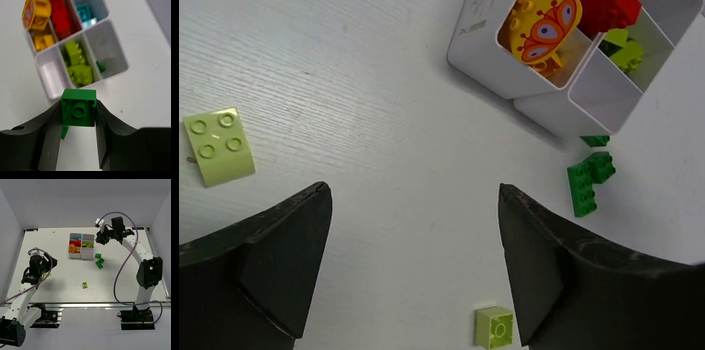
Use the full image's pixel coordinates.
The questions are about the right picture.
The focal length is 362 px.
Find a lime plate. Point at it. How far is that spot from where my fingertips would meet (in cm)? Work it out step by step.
Where the fingertips would meet: pixel (413, 191), depth ~ 14.9 cm
Lime plate: pixel (219, 146), depth ~ 23.1 cm
Ahead = object depth - fingertip depth = 23.1 - 14.9 = 8.2 cm
Right of the fingertips ~ -12.8 cm
Down from the fingertips ~ -1.9 cm
Straight-line distance = sqrt(ahead**2 + right**2 + down**2) = sqrt(8.2**2 + (-12.8)**2 + (-1.9)**2) = 15.3 cm
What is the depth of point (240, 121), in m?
0.238
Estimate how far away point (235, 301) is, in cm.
7.7
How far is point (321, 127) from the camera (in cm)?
28.6
